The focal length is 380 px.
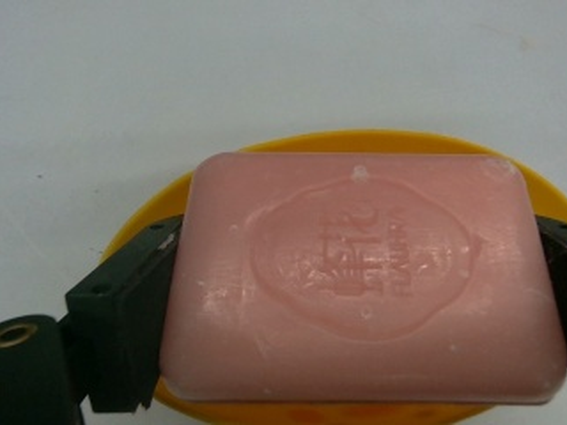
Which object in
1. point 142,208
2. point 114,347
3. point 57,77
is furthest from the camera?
point 57,77

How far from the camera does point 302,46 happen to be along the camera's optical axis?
0.189 meters

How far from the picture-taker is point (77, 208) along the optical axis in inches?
6.25

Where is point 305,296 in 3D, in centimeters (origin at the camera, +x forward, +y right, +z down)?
(7.0, 0.4, 1.5)

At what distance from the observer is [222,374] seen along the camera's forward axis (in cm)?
6.8

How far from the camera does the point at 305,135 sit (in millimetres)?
168

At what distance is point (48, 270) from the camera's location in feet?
0.493

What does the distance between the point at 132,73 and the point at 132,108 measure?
0.064ft

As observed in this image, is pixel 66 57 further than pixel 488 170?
Yes

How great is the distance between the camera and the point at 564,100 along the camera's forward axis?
0.179m

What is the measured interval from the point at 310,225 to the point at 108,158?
0.401 ft

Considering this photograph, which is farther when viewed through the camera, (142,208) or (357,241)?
(142,208)

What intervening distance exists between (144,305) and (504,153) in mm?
165

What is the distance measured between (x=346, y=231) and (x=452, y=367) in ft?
0.101

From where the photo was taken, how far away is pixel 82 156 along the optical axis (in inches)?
6.58

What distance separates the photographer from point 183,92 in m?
0.179

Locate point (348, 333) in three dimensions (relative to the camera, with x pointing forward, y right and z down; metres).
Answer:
(0.067, 0.012, 0.021)

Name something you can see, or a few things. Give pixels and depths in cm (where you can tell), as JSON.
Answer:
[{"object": "orange dish", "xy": [358, 142]}, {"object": "pink soap", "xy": [358, 275], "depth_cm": 7.1}]
